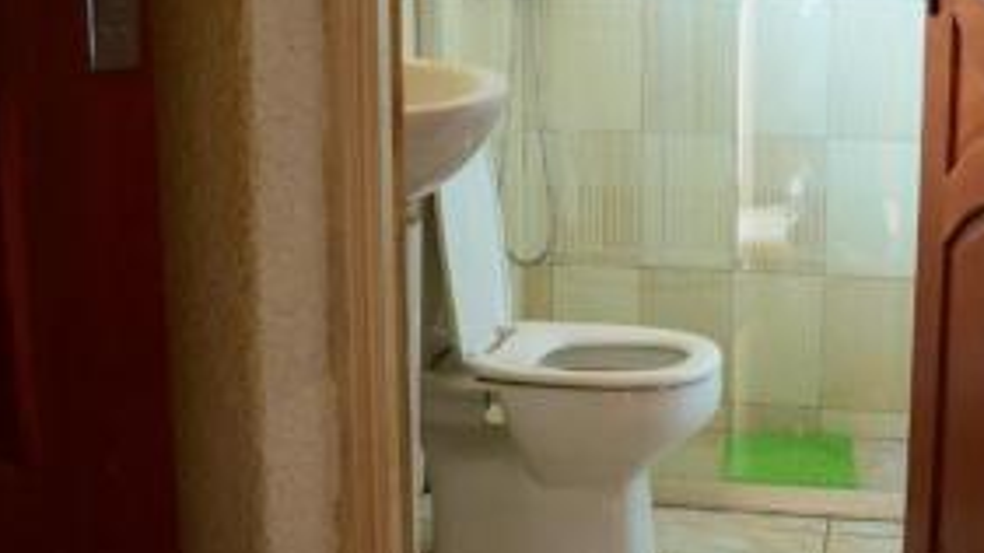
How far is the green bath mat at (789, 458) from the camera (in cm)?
306.8
